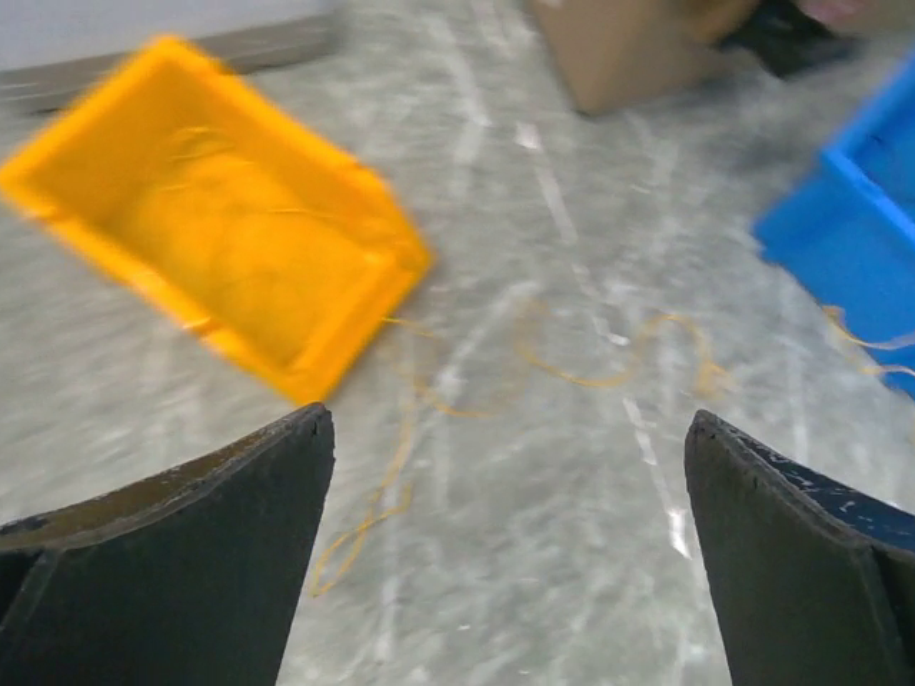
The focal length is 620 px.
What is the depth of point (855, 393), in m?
0.469
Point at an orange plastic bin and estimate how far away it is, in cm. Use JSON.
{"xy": [146, 286], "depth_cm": 29.1}
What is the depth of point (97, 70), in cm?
35.4
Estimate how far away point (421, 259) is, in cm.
37.3
